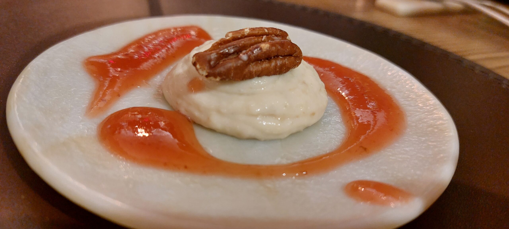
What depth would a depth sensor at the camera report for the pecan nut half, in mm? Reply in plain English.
Maybe 101 mm.

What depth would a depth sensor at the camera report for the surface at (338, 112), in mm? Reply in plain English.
Maybe 119 mm.

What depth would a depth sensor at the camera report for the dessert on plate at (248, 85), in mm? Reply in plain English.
Maybe 103 mm.

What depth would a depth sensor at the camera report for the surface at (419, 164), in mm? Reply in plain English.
Maybe 93 mm.

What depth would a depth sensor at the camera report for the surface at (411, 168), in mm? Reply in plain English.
Maybe 92 mm.

